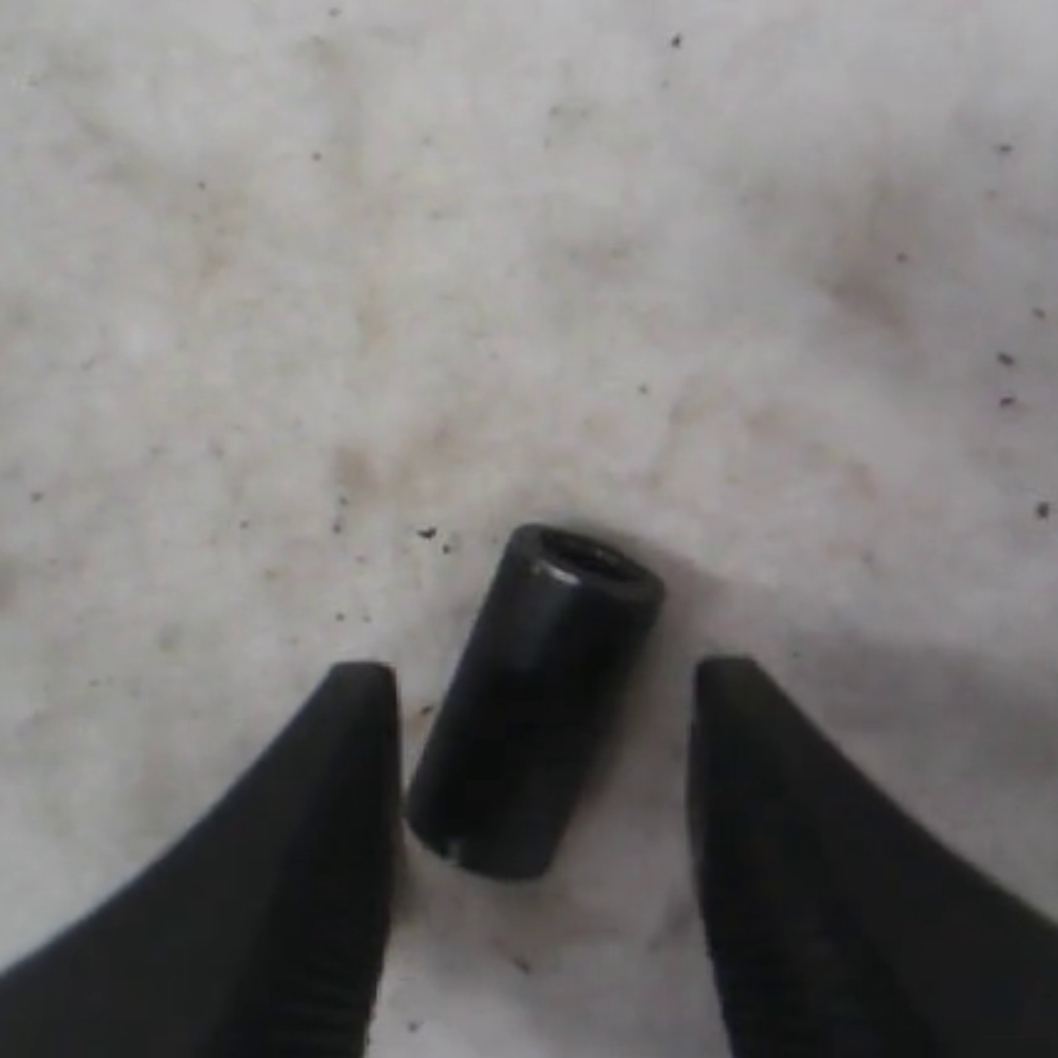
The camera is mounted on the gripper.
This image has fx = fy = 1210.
Query: how far between the loose sleeve seen at (533,742) and the counter seen at (868,167)
Tell me briefly.
Result: Approximately 70 millimeters.
Query: What's the distance from my viewpoint to the counter seen at (868,167)? Tell me briefly.
Result: 130 millimeters from the camera.
Query: How wide do my fingers need to spread to hold the loose sleeve seen at (533,742)? Tell me briefly.
Result: That'd be about 18 millimeters.
Query: How long is the loose sleeve seen at (533,742) please? Tell me briefly.
Result: I'd put the loose sleeve seen at (533,742) at 37 millimeters.
Query: Distance of the loose sleeve seen at (533,742) from the lens? Tell me briefly.
Result: 127 millimeters, roughly.
